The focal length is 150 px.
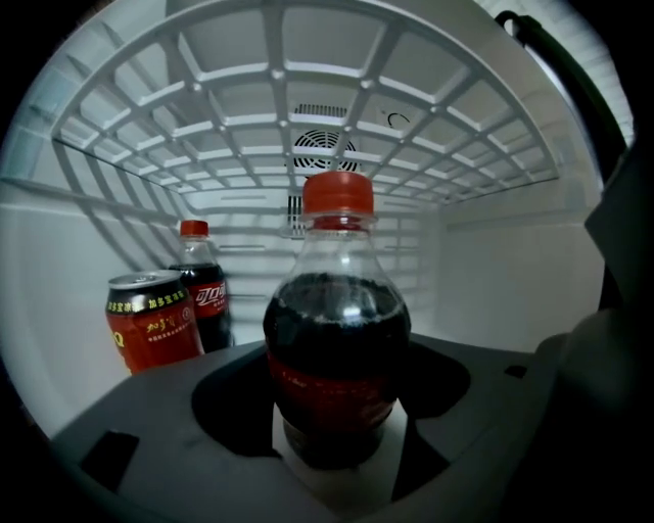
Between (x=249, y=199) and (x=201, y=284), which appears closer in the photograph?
(x=201, y=284)

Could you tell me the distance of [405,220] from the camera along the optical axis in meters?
0.209

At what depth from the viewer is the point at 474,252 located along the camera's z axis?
0.176m

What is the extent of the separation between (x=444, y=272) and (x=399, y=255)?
8.8cm

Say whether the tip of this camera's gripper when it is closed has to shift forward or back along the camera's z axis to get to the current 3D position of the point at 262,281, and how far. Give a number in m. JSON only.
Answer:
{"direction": "forward", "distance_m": 0.073}

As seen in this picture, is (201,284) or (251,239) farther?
(251,239)

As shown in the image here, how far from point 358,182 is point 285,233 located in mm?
123

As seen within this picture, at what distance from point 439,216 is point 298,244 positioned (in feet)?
0.742

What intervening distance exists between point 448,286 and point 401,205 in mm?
150

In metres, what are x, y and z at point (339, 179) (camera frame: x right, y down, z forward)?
(0.005, -0.045, 0.080)

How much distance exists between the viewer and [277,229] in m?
0.180

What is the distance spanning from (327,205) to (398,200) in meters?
0.171

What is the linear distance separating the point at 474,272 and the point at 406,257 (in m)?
0.109

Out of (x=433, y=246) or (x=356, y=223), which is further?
(x=433, y=246)

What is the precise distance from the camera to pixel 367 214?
3.31 inches

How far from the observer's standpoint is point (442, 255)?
8.49 inches

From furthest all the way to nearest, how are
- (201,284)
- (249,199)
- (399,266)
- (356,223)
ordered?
(399,266) > (249,199) > (201,284) > (356,223)

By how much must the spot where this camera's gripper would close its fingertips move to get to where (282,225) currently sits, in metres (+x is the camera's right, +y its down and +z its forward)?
(-0.067, -0.095, 0.071)

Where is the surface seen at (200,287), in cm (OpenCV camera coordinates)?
(-12.6, 2.7, 12.2)

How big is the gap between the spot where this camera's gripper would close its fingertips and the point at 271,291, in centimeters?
11.3

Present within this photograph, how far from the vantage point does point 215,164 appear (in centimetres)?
15.4

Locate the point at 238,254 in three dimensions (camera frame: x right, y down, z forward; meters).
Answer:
(-0.114, -0.006, 0.174)

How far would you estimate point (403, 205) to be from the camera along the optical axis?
0.208m

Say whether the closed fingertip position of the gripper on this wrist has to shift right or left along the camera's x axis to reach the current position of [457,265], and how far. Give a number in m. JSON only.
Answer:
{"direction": "right", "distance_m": 0.188}

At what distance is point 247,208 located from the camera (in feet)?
0.561

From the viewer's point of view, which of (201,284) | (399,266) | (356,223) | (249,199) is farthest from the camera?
(399,266)

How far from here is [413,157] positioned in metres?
0.202
